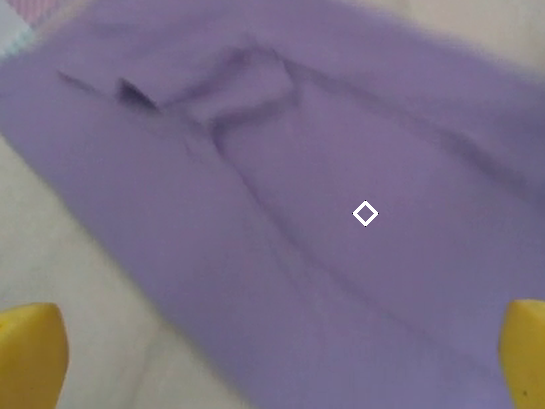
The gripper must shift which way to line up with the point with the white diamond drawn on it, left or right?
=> Right.
